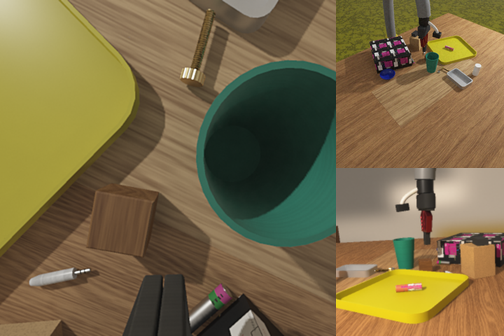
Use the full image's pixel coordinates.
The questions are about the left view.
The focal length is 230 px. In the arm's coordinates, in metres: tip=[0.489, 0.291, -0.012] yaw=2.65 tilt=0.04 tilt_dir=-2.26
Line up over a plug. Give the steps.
Plug: at (57, 277)
Spot straight below the gripper: (170, 232)
Gap right in the picture ≈ -0.094 m
Gap up in the picture ≈ -0.031 m
Picture right, in the arm's axes = (cos(yaw), sin(yaw)) = (cos(2.65), sin(2.65)) = (-0.882, 0.472)
Picture up, in the arm's axes = (-sin(yaw), cos(yaw)) = (-0.472, -0.882)
Move = gap right × picture right + gap up × picture up = -0.094 × (-0.882, 0.472) + (-0.031) × (-0.472, -0.882) = (0.098, -0.017) m
New position = tip + move = (0.489, 0.291) + (0.098, -0.017) = (0.587, 0.274) m
Length of the move = √(0.098² + (-0.017)²) = 0.099 m
Lined up to begin with (within 0.02 m)? 0.099 ≥ 0.02, so no
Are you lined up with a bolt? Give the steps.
Bolt: at (194, 73)
Spot straight below the gripper: (170, 232)
Gap right in the picture ≈ 0.022 m
Gap up in the picture ≈ 0.129 m
Picture right, in the arm's axes = (cos(yaw), sin(yaw)) = (cos(2.65), sin(2.65)) = (-0.882, 0.472)
Picture up, in the arm's axes = (-sin(yaw), cos(yaw)) = (-0.472, -0.882)
Move = gap right × picture right + gap up × picture up = 0.022 × (-0.882, 0.472) + 0.129 × (-0.472, -0.882) = (-0.080, -0.103) m
New position = tip + move = (0.489, 0.291) + (-0.080, -0.103) = (0.409, 0.188) m
Length of the move = √((-0.080)² + (-0.103)²) = 0.130 m
Lined up (within 0.02 m)? 0.130 ≥ 0.02, so no
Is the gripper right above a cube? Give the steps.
Cube: at (122, 220)
Spot straight below the gripper: (170, 232)
Gap right in the picture ≈ -0.030 m
Gap up in the picture ≈ 0.025 m
Picture right, in the arm's axes = (cos(yaw), sin(yaw)) = (cos(2.65), sin(2.65)) = (-0.882, 0.472)
Picture up, in the arm's axes = (-sin(yaw), cos(yaw)) = (-0.472, -0.882)
Move = gap right × picture right + gap up × picture up = -0.030 × (-0.882, 0.472) + 0.025 × (-0.472, -0.882) = (0.015, -0.036) m
New position = tip + move = (0.489, 0.291) + (0.015, -0.036) = (0.504, 0.255) m
Length of the move = √(0.015² + (-0.036)²) = 0.039 m
Lined up (within 0.02 m)? 0.039 ≥ 0.02, so no
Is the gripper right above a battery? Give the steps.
Battery: at (208, 306)
Spot straight below the gripper: (170, 232)
Gap right in the picture ≈ 0.031 m
Gap up in the picture ≈ -0.060 m
Picture right, in the arm's axes = (cos(yaw), sin(yaw)) = (cos(2.65), sin(2.65)) = (-0.882, 0.472)
Picture up, in the arm's axes = (-sin(yaw), cos(yaw)) = (-0.472, -0.882)
Move = gap right × picture right + gap up × picture up = 0.031 × (-0.882, 0.472) + (-0.060) × (-0.472, -0.882) = (0.001, 0.068) m
New position = tip + move = (0.489, 0.291) + (0.001, 0.068) = (0.490, 0.359) m
Length of the move = √(0.001² + 0.068²) = 0.068 m
Lined up (within 0.02 m)? 0.068 ≥ 0.02, so no
